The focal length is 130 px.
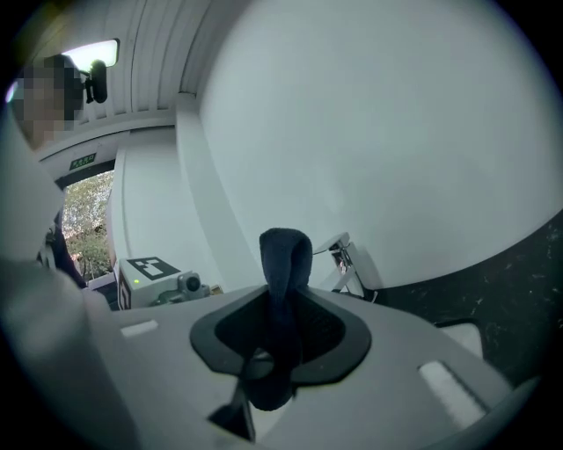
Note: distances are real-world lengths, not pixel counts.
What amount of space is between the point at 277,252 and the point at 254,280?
0.646m

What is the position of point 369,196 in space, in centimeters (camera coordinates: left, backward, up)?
(-18.4, -25.0, 5.5)

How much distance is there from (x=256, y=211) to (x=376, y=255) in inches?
18.55

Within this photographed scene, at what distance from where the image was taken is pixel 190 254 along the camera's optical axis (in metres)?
0.800

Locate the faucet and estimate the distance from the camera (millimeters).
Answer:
(344,262), 246 millimeters

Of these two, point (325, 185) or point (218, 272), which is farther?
point (218, 272)

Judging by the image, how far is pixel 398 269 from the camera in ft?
0.760

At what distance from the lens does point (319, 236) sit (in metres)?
0.376

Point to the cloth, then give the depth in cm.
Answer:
(283, 264), 9.6 cm

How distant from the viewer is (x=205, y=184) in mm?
724

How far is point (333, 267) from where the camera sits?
362mm

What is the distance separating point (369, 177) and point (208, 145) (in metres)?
1.061

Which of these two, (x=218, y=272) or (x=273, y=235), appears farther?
(x=218, y=272)

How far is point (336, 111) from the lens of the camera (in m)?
0.242

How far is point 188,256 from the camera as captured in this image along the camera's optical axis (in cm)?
79.0

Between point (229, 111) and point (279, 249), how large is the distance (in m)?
0.809

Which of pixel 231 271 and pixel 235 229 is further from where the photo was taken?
pixel 235 229

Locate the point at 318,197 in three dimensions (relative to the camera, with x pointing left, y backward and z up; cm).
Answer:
(-9.4, -34.9, 6.7)

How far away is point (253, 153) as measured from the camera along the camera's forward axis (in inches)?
19.36
